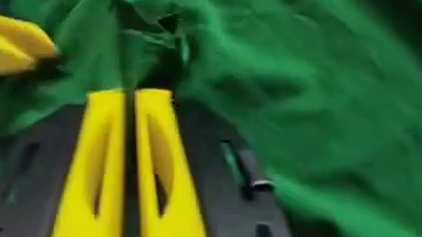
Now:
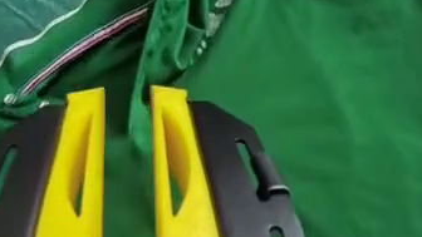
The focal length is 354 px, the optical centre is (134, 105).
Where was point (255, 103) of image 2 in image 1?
out of view
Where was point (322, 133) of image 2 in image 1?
out of view
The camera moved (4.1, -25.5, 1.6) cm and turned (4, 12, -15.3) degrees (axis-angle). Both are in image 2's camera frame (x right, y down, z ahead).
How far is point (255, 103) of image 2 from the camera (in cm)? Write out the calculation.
Match in image 1: out of view, so can't triangulate
Depth: about 34.8 cm
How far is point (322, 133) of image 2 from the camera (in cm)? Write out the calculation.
Match in image 1: out of view, so can't triangulate
Depth: about 31.5 cm
